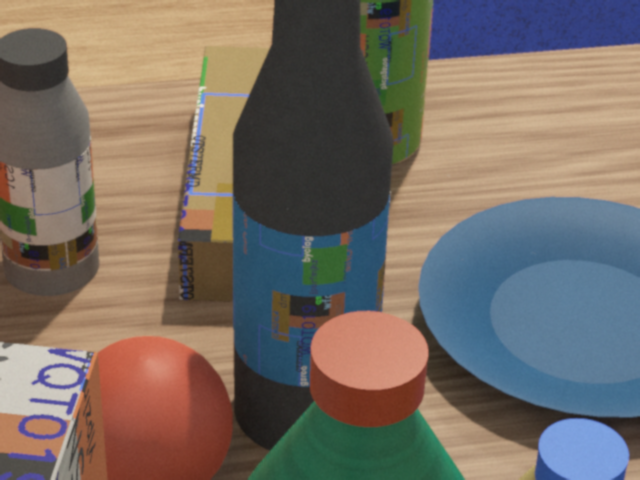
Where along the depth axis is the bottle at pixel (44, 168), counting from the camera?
69.7 centimetres
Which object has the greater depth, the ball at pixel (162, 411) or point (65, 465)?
the ball at pixel (162, 411)
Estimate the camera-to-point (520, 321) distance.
73.0 centimetres
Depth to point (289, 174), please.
57.9 centimetres
